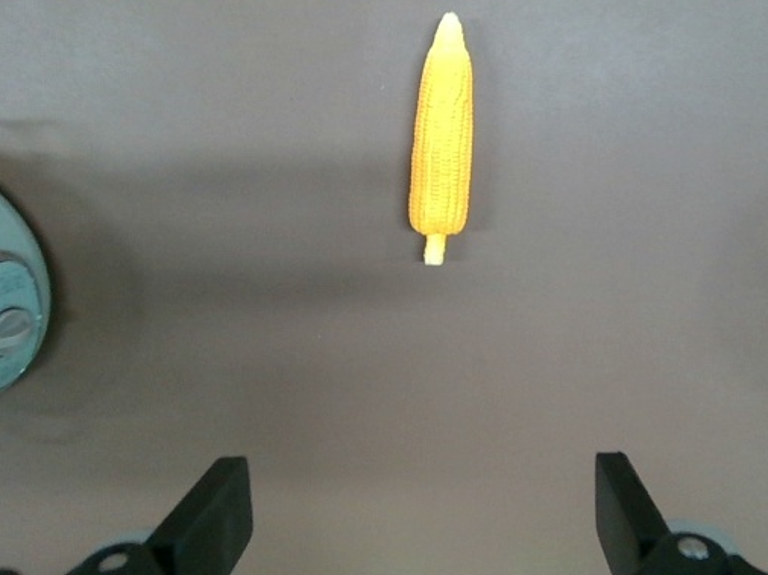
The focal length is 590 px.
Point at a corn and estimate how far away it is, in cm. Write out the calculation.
Position in the image: (445, 109)
Edge pixels: (434, 265), (451, 12)
Apparent span = √((451 - 434)² + (265 - 12)²) = 254 px
True span ≈ 21.1 cm
Depth = focal length · true span / apparent span = 590 · 21.1 / 254 = 49.0 cm
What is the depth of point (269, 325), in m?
0.560
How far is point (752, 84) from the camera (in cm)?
50.5
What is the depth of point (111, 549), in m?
0.105
